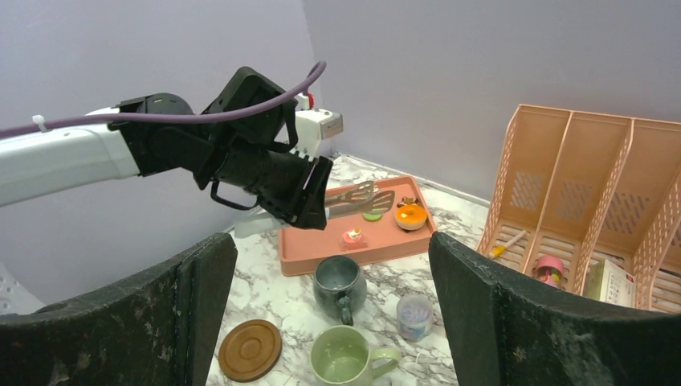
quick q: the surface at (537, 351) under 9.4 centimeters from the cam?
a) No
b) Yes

b) Yes

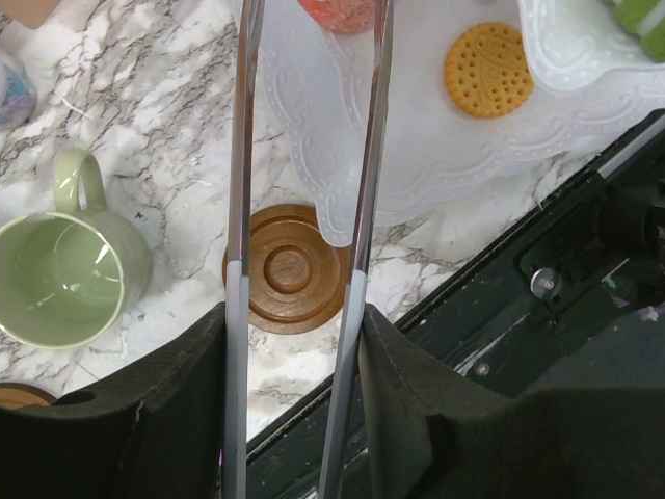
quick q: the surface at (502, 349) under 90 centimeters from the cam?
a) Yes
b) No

a) Yes

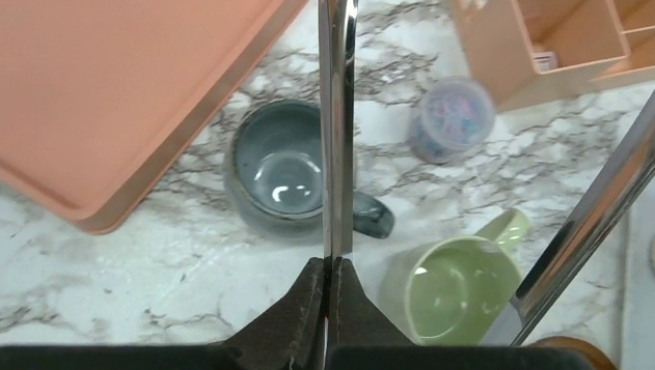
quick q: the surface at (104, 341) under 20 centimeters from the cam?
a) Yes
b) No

b) No

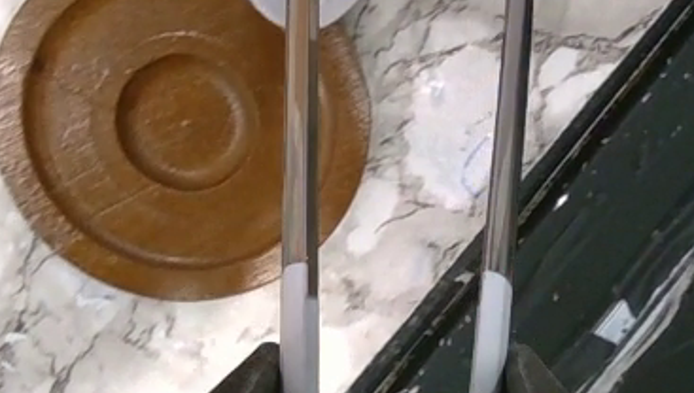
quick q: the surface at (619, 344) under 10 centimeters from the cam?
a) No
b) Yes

a) No

